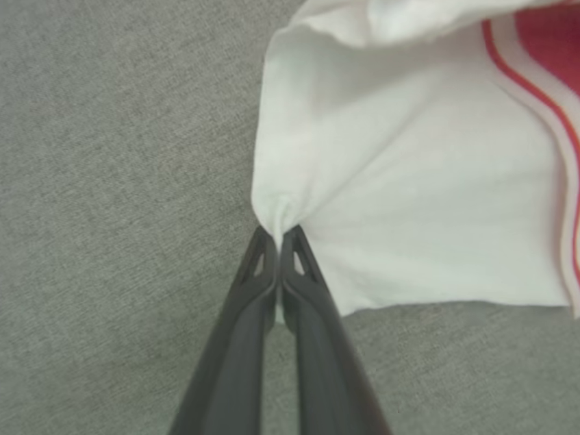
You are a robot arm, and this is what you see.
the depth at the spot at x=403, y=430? 5.3 inches
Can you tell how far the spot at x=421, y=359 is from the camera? 5.2 inches
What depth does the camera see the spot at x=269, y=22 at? 5.1 inches
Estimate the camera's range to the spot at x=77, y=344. 5.1 inches
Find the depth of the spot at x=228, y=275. 5.1 inches
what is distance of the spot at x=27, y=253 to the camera 5.1 inches
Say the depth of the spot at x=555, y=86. 4.9 inches
